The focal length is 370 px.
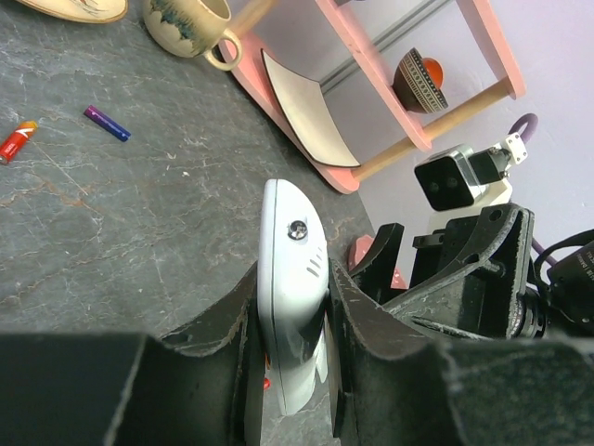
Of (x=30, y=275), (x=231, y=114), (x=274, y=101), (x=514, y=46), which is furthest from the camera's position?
(x=514, y=46)

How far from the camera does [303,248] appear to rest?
0.10 m

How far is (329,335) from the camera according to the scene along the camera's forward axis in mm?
117

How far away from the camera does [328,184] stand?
721mm

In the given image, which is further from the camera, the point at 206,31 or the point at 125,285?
the point at 206,31

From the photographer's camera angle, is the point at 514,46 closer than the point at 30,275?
No

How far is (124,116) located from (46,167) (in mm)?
113

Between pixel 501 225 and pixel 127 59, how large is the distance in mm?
428

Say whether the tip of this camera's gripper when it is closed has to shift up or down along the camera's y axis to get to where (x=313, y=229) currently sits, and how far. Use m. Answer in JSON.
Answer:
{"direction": "up", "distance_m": 0.018}

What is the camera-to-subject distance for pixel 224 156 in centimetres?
48.4

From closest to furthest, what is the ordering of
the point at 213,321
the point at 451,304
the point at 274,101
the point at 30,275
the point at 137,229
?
the point at 213,321 → the point at 451,304 → the point at 30,275 → the point at 137,229 → the point at 274,101

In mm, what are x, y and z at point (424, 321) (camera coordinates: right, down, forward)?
(60, 48, 179)

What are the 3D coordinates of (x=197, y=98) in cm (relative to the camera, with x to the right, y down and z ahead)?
(-14.4, -17.1, 49.5)

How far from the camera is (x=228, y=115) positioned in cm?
54.2

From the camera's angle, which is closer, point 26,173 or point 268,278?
point 268,278

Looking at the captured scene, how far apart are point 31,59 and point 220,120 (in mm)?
233

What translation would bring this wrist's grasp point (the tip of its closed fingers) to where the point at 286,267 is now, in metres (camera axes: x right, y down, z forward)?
(-0.002, -0.008, -0.053)

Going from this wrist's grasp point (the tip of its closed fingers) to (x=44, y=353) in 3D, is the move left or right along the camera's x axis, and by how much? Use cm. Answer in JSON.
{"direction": "left", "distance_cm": 2.1}

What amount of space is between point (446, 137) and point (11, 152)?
738 mm

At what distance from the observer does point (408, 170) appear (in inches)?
31.94

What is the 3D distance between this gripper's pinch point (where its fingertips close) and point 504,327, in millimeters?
116

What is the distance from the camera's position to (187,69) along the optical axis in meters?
0.51

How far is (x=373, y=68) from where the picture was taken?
0.56m

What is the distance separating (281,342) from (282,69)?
64.3 cm

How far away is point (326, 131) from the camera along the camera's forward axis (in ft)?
2.36

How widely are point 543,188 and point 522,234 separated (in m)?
0.59

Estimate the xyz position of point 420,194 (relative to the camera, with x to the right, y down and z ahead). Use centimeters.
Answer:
(25.8, -6.4, 79.4)
